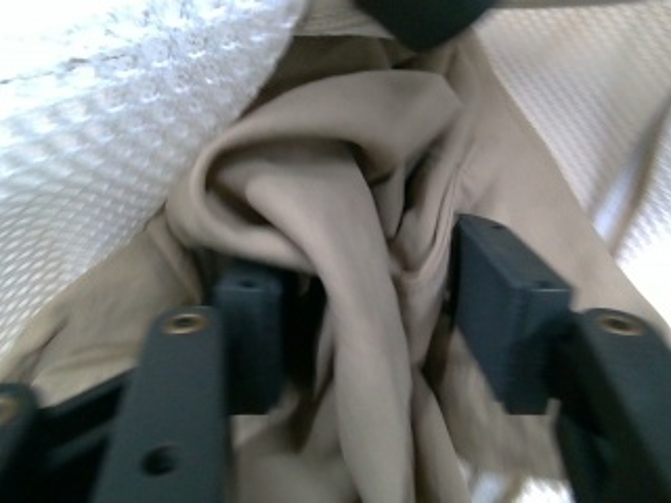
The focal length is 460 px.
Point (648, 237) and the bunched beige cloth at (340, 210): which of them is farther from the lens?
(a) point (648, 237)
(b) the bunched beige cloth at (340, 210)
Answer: a
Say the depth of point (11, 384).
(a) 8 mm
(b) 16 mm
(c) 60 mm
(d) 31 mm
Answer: c
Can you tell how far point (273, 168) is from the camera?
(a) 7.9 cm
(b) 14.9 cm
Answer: a
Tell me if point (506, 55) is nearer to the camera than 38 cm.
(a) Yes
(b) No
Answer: a
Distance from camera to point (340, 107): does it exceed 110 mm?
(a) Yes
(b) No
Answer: b
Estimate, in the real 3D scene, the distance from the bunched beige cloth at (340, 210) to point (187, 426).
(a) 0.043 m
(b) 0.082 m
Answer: a
